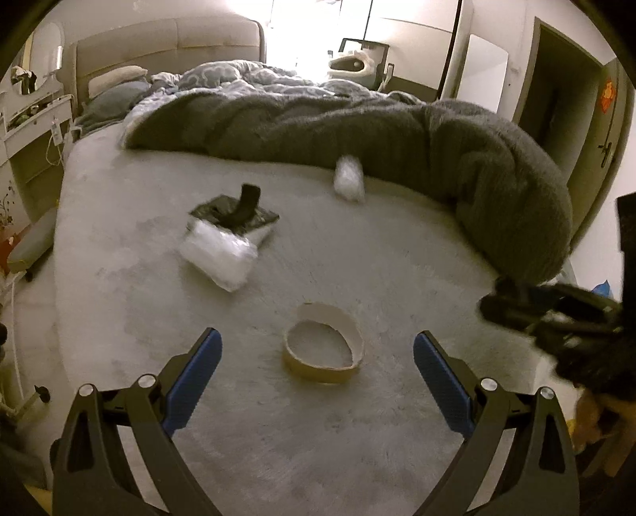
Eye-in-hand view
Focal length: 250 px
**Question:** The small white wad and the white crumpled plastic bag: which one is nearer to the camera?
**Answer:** The white crumpled plastic bag.

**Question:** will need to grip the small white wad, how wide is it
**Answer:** 36 mm.

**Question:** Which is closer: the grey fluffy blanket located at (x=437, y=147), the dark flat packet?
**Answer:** The dark flat packet.

